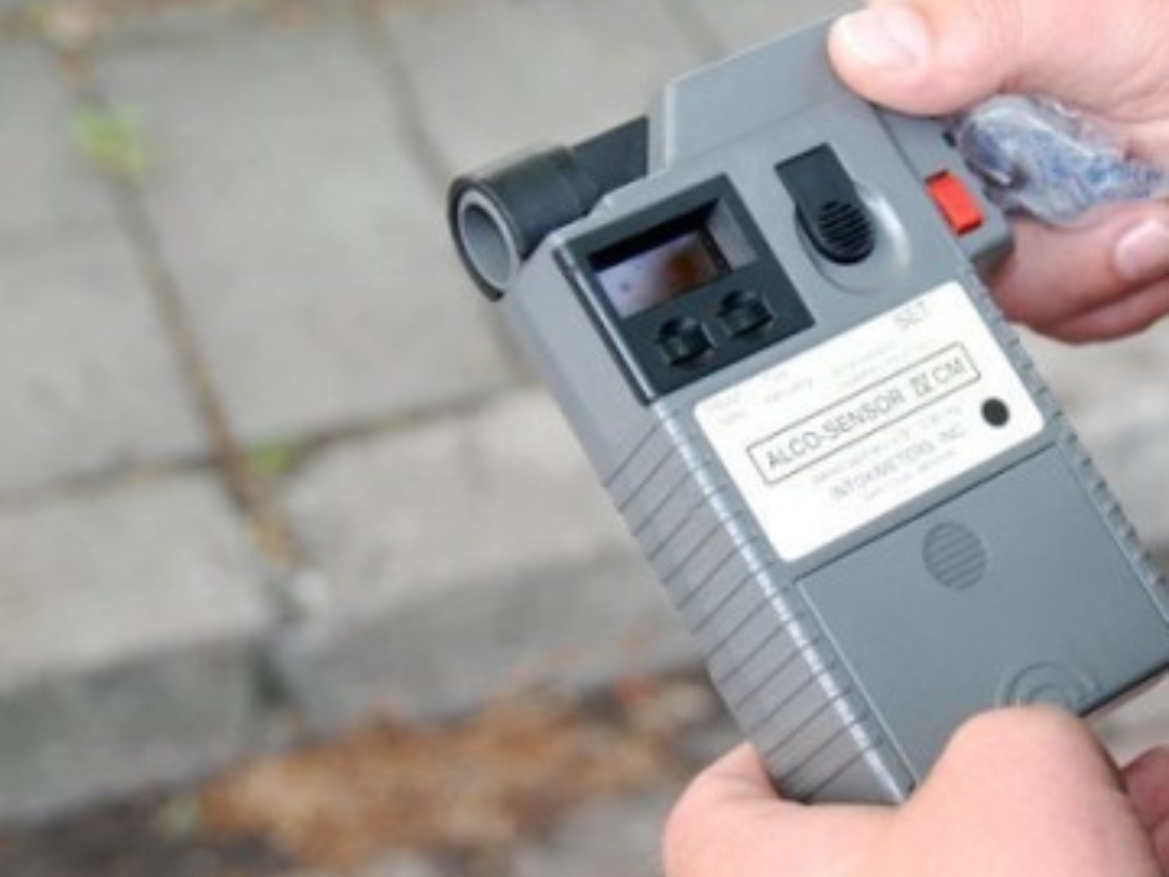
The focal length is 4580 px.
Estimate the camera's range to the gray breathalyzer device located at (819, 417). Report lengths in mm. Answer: 805
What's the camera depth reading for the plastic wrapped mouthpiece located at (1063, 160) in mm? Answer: 880
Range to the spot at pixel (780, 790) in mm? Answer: 809
